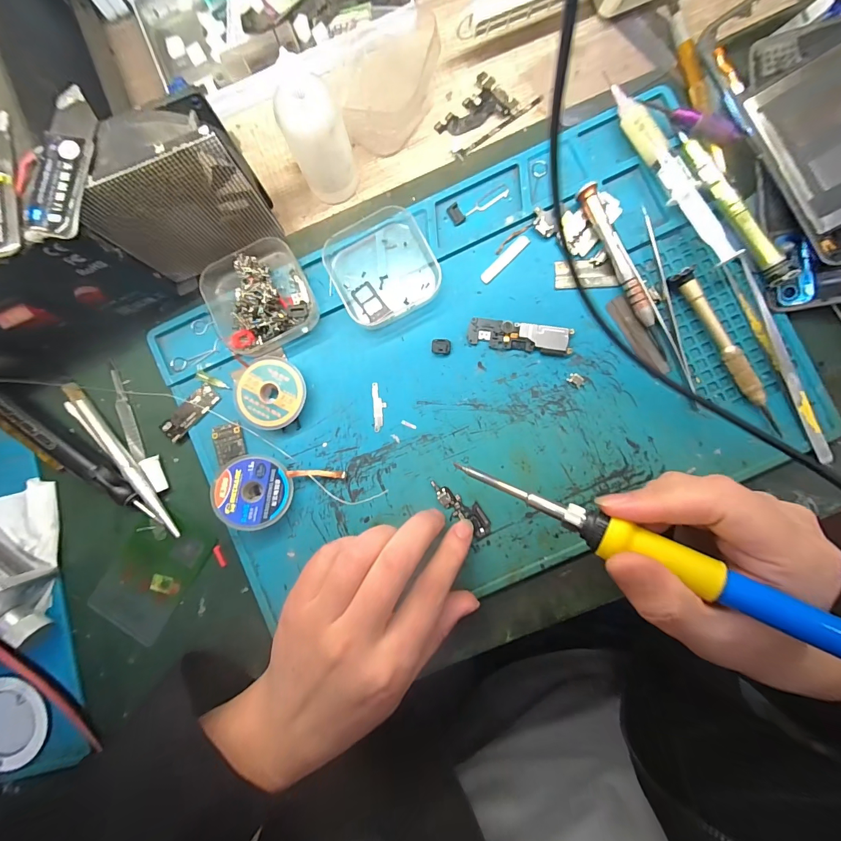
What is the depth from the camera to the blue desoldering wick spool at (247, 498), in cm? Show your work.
Edges: (211, 493), (293, 493)
True size parallel to the image plane ≈ 5.2 cm
Size in pixels = 293 − 211 = 82 px
Focal length ≈ 360 px
Distance from the camera = focal length × true size / size in pixels = 360 × 5.2 / 82 = 22.8 cm
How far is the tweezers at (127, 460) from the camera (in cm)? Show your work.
Edges: (61, 386), (180, 533)
True size parallel to the image plane ≈ 12.7 cm
Size in pixels = √((180 − 61)² + (533 − 386)²) = 189 px
Distance from the camera = focal length × true size / size in pixels = 360 × 12.7 / 189 = 24.2 cm
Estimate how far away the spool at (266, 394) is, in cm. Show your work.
Edges: (234, 394), (307, 394)
True size parallel to the image plane ≈ 4.7 cm
Size in pixels = 307 − 234 = 73 px
Distance from the camera = focal length × true size / size in pixels = 360 × 4.7 / 73 = 23.2 cm
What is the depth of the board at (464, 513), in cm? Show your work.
Edges: (431, 480), (490, 533)
True size parallel to the image plane ≈ 5.1 cm
Size in pixels = √((490 − 431)² + (533 − 480)²) = 79 px
Distance from the camera = focal length × true size / size in pixels = 360 × 5.1 / 79 = 23.2 cm
